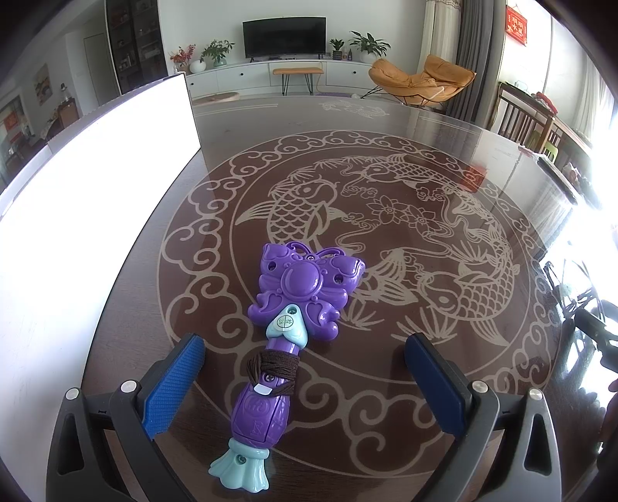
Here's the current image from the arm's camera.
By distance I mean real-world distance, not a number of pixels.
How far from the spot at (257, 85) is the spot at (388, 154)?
266.2 cm.
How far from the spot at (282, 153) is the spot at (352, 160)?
7.3 cm.
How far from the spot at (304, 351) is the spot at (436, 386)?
6.5 cm.
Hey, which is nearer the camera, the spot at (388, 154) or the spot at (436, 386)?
The spot at (436, 386).
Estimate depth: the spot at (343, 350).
11.4 cm.
